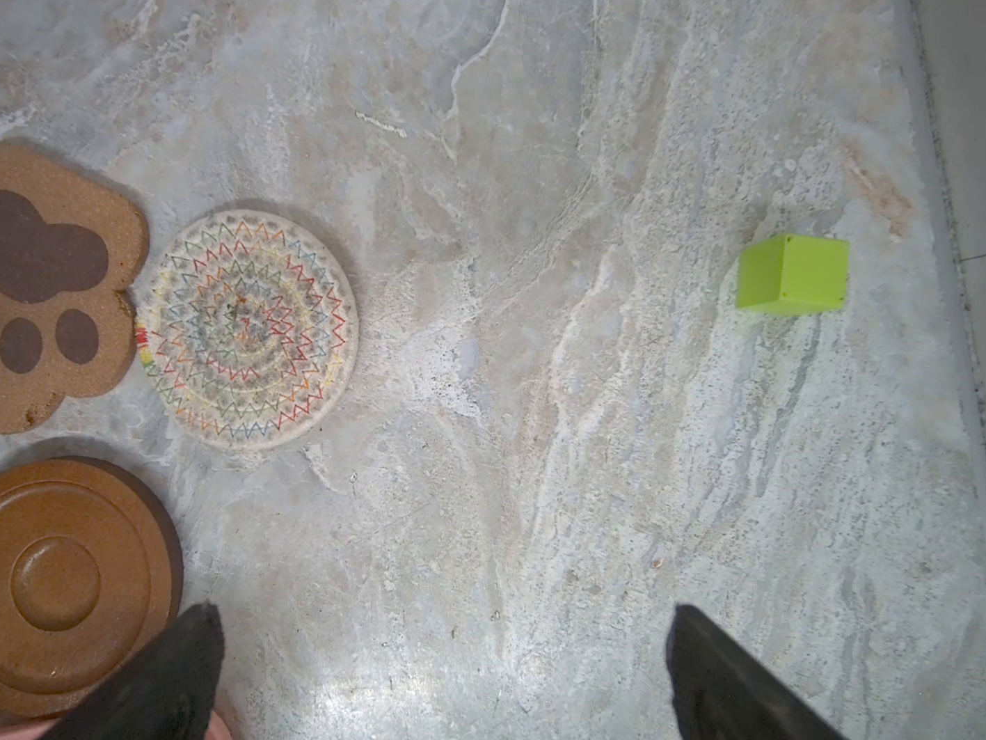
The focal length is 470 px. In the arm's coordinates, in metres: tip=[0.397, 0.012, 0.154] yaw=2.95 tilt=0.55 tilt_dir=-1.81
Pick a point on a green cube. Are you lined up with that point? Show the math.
Green cube: pixel (792, 274)
Where the gripper would land: (430, 491)
Offset right in the picture: about 0.164 m
Offset up in the picture: about 0.098 m
Picture right, in the arm's axes = (cos(yaw), sin(yaw)) = (cos(2.95), sin(2.95)) = (-0.982, 0.190)
Picture up, in the arm's axes = (-sin(yaw), cos(yaw)) = (-0.190, -0.982)
Move = offset right * picture right + offset up * picture up = 0.164 * (-0.982, 0.190) + 0.098 * (-0.190, -0.982) = (-0.180, -0.065) m
Target = tip + move = (0.397, 0.012) + (-0.180, -0.065) = (0.217, -0.053) m
Distance to move = sqrt((-0.180)^2 + (-0.065)^2) = 0.191 m
Lined up (within 0.02 m)? 0.191 >= 0.02, so no
